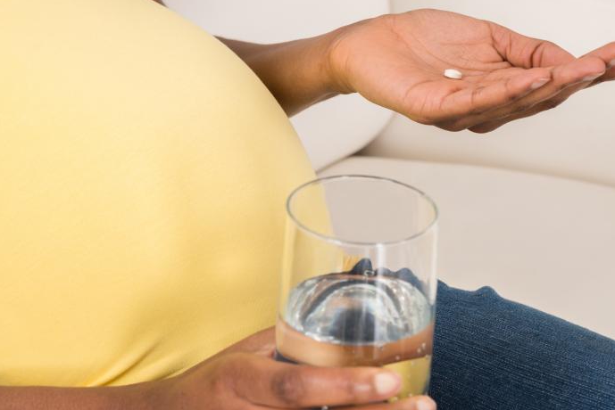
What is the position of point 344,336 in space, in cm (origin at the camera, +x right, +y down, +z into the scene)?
(2, 6, 49)

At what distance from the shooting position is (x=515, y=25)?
1.35 m

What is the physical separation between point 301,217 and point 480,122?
0.28 meters

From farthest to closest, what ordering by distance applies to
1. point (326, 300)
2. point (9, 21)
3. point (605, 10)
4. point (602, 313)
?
point (605, 10)
point (602, 313)
point (9, 21)
point (326, 300)

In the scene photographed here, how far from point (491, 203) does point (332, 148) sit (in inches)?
8.6

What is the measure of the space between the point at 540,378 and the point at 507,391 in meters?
0.03

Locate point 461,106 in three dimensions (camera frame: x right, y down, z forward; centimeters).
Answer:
(10, -6, 70)

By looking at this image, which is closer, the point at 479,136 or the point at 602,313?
the point at 602,313

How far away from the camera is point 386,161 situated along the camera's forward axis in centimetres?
139

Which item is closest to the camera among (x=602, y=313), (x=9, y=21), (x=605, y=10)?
(x=9, y=21)

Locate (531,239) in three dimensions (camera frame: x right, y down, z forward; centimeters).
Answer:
(25, 4, 120)

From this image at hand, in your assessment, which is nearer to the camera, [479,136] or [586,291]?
[586,291]

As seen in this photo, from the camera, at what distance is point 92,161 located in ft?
2.21

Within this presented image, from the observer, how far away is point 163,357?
689 millimetres

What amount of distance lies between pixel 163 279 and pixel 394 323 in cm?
22

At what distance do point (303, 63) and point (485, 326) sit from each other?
0.26 m

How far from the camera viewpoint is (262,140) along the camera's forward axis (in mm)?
758

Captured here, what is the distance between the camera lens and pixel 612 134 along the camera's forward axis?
1322 mm

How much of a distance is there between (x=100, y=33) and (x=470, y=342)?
35cm

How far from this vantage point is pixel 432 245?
1.64 feet

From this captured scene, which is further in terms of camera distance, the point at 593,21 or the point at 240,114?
the point at 593,21

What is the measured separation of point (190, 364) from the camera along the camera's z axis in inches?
27.5

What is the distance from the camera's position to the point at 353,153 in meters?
1.44
